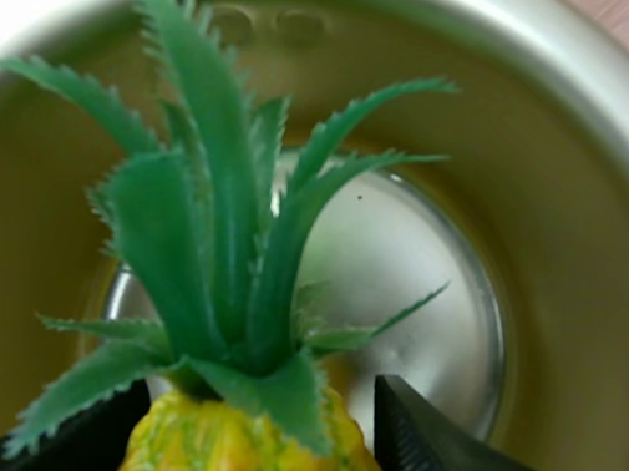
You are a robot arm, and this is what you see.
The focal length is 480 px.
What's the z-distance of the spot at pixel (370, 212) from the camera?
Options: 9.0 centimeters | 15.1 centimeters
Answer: 15.1 centimeters
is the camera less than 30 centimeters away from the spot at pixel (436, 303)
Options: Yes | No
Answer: Yes
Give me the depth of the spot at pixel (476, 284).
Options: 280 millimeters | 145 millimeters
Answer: 145 millimeters
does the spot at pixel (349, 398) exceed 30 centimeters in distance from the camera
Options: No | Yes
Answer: No
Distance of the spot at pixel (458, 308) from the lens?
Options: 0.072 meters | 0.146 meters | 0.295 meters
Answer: 0.146 meters
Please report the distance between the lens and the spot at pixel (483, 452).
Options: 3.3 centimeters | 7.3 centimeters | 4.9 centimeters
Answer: 7.3 centimeters
